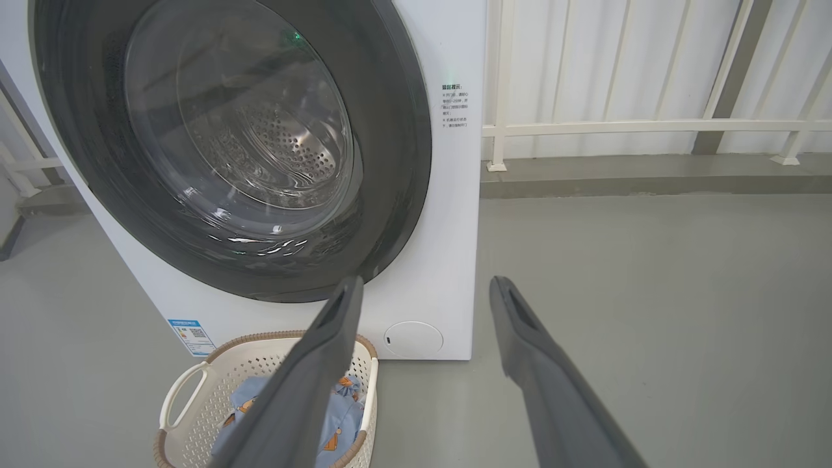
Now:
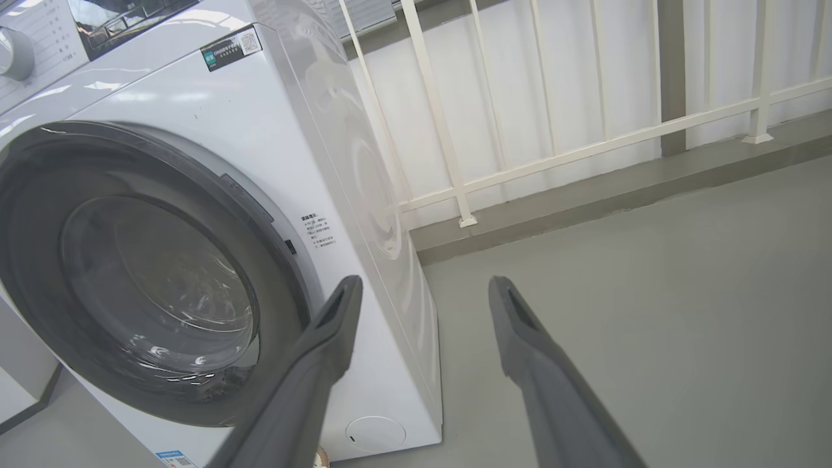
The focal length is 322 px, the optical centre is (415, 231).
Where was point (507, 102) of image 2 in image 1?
[576, 52]
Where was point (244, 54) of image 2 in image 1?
out of view
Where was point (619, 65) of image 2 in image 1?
[693, 48]
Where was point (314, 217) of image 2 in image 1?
[457, 89]
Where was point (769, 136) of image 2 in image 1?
[797, 161]
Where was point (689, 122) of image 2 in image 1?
[734, 125]
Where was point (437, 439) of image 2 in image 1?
[468, 356]
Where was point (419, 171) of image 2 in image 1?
hidden
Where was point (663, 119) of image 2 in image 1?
[713, 115]
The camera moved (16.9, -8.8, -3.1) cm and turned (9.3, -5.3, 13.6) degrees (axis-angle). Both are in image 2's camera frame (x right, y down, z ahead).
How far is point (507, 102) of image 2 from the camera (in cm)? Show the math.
In image 1: (576, 52)
Lens distortion: small
Corrected for the turn = (576, 52) rotated by (-9.3, 5.3, -13.6) degrees = (560, 75)
Disparity in x = 560 - 507 = 53 px
Pixels from centre = 560 - 415 = 145 px
Depth = (focal length * move right - pixels from centre * move ahead) / disparity = (322 * 16.9 - 145 * (-3.1)) / 53 = (5441.8 - (-449.5)) / 53 = 5891.3 / 53 = 111.2 cm
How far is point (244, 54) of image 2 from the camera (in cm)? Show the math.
In image 1: out of view, so can't triangulate
Depth by eye ≈ 32.6 cm
